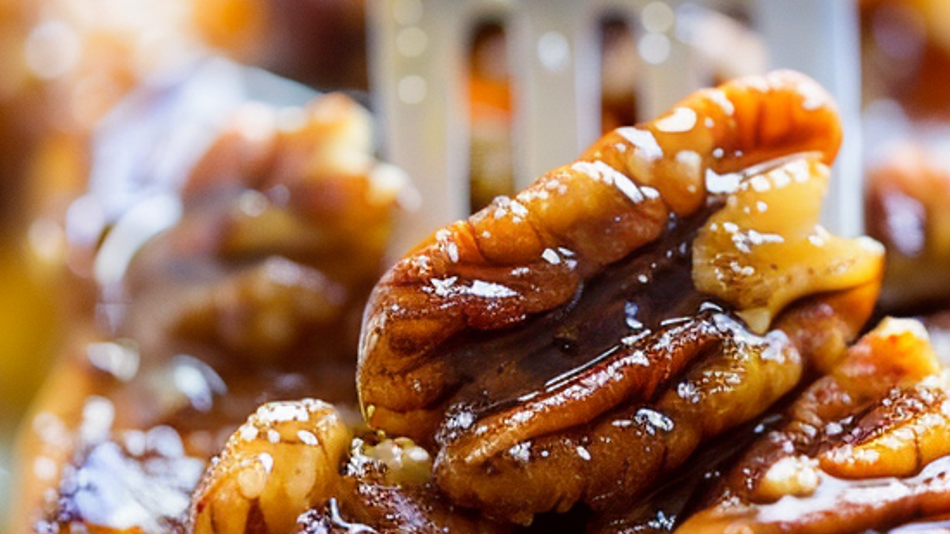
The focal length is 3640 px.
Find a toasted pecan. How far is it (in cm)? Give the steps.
Pixel: (624, 306)
Endpoints: (391, 431), (836, 139)
Span in the image = √((836 − 391)² + (431 − 139)²) = 532 px
Actual span ≈ 2.8 cm
Depth = focal length × actual span / span in the image = 3640 × 2.8 / 532 = 19.2 cm
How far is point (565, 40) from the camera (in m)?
0.218
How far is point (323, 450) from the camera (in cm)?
19.1
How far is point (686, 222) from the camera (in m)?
0.194
